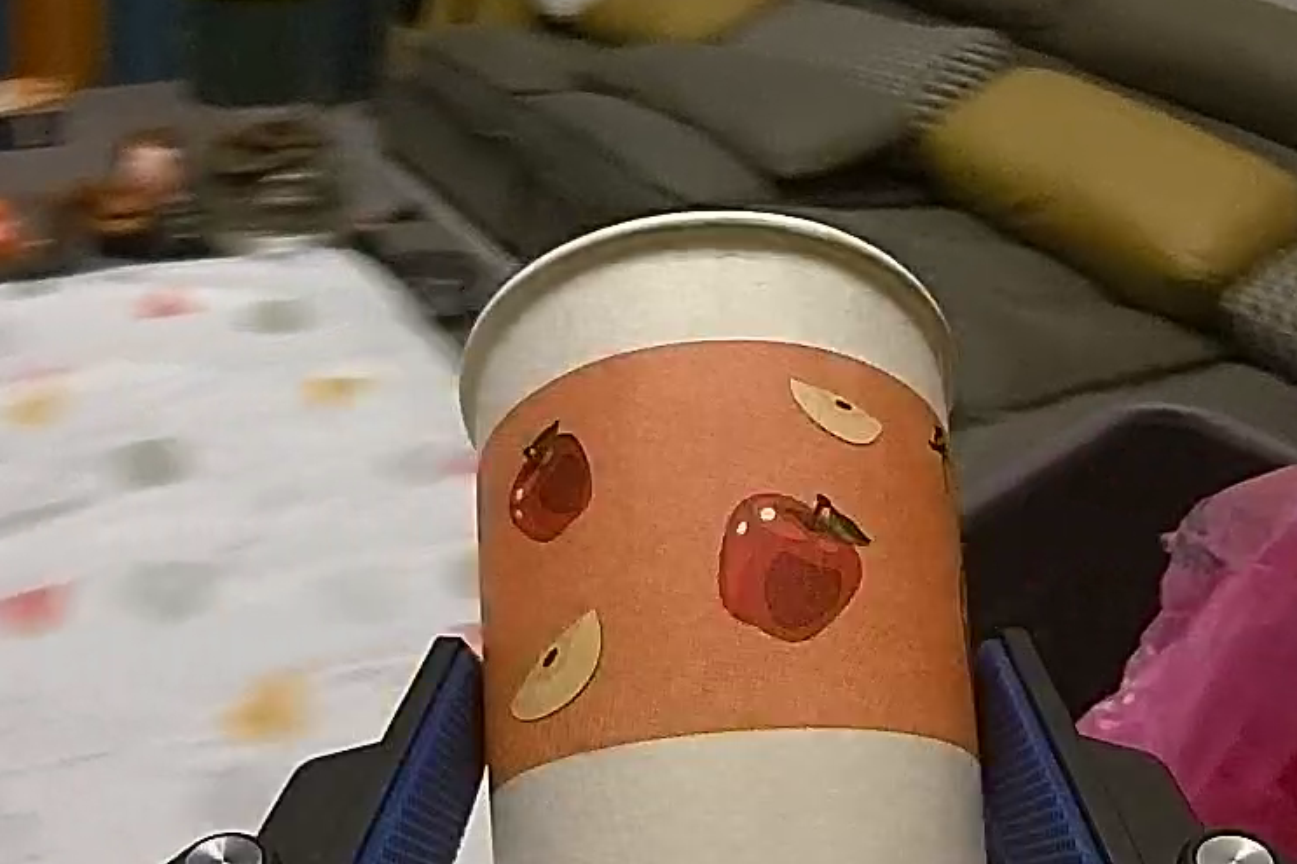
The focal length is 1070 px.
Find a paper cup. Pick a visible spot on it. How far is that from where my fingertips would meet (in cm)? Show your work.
Where the fingertips would meet: pixel (732, 675), depth ≈ 13.1 cm
Paper cup: pixel (718, 611), depth ≈ 9.8 cm
Ahead = object depth - fingertip depth = 9.8 - 13.1 = -3.3 cm
Right of the fingertips ≈ -0.1 cm
Down from the fingertips ≈ -1.5 cm
Straight-line distance = √(ahead² + right² + down²) = √((-3.3)² + (-0.1)² + (-1.5)²) = 3.6 cm
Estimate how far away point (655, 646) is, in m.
0.097
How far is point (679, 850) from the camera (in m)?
0.088
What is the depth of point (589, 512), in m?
0.107
